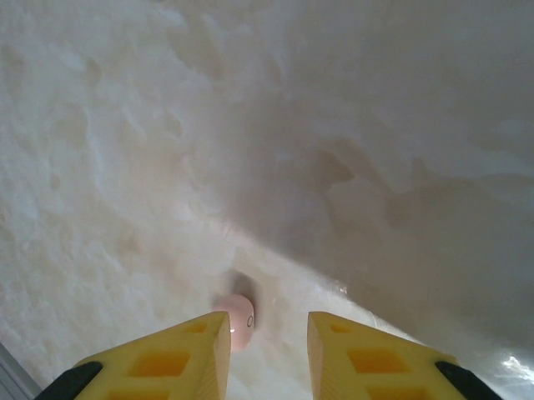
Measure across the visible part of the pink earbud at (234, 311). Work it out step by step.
Physical size: about 1.9 cm
Opposite edges: (227, 295), (248, 342)
Apparent size = sqrt((248 - 227)^2 + (342 - 295)^2) = 51 px
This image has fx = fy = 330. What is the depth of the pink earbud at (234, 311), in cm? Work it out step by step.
Distance = focal length * physical size / apparent size = 330 * 1.9 / 51 = 12.3 cm
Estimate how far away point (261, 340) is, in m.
0.128
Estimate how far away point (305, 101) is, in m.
0.097
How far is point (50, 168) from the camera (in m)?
0.191
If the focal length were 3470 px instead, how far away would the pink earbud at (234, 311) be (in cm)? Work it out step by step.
Distance = focal length * physical size / apparent size = 3470 * 1.9 / 51 = 129.3 cm
